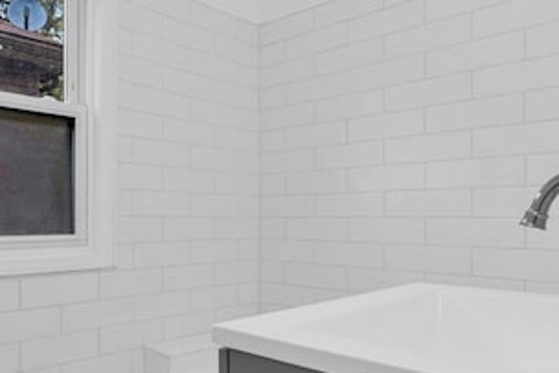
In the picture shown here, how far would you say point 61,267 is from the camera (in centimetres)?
195

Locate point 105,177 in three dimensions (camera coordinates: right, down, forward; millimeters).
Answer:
(-698, -38, 2136)

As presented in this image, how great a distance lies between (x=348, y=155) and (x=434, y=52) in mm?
533

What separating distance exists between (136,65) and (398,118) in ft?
3.66

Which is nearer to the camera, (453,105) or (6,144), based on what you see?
(6,144)

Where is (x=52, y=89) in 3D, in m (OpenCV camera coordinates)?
(-0.91, -0.39, 2.10)

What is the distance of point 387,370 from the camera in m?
0.68

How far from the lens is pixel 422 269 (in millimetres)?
2403

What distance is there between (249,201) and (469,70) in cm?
114

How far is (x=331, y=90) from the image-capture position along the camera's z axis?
268 centimetres

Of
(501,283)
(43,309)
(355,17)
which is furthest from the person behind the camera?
(355,17)

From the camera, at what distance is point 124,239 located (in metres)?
2.21

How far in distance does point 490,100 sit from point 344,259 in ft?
2.84

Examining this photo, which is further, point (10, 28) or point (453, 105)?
point (453, 105)

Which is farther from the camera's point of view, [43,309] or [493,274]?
[493,274]

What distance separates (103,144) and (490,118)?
4.79ft

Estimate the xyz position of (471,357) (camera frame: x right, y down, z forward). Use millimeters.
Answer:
(396, 369, 1279)

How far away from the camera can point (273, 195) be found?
2.87 meters

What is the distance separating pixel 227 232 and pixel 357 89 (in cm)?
89

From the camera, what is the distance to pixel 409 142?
2.46 m

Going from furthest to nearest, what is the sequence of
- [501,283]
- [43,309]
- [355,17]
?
[355,17], [501,283], [43,309]

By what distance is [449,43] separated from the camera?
2383 mm

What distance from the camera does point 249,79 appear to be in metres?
2.92
